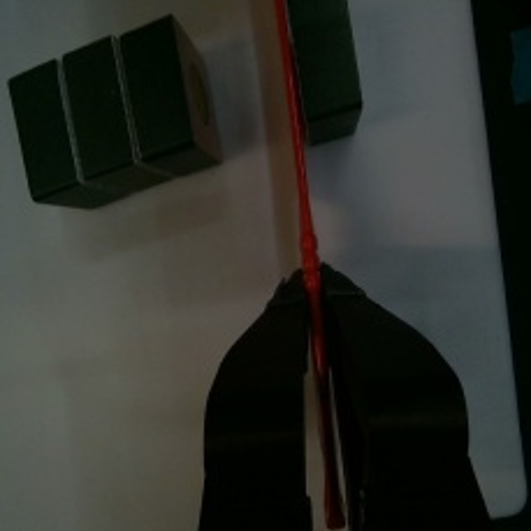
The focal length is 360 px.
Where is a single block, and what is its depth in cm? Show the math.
Location: (321, 56)
Opposite edges: (295, 62), (354, 53)
Apparent size = √((354 - 295)² + (62 - 53)²) = 60 px
Actual size ≈ 2.1 cm
Depth = focal length × actual size / apparent size = 360 × 2.1 / 60 = 12.6 cm
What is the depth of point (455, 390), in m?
0.073
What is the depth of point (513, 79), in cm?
15.6
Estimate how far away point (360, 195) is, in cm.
16.4
